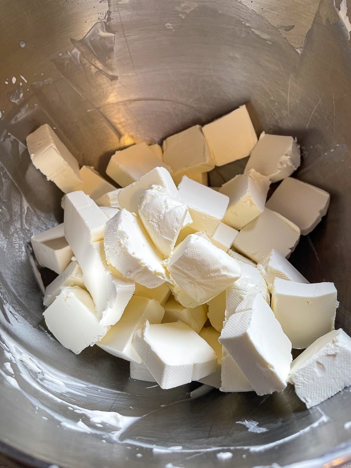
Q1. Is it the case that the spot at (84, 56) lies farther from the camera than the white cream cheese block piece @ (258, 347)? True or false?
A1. true

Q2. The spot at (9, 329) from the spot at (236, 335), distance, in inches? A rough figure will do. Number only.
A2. 4

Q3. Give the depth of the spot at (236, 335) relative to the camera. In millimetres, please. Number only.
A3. 254

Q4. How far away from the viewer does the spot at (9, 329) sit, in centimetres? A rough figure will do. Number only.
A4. 28

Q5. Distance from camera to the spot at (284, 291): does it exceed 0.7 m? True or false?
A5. false

